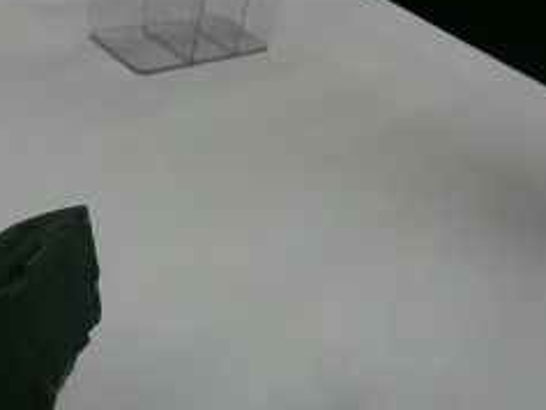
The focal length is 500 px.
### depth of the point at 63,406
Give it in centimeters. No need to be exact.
16

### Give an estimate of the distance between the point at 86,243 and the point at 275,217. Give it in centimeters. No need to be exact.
17

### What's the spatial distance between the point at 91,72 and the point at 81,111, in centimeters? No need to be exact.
4

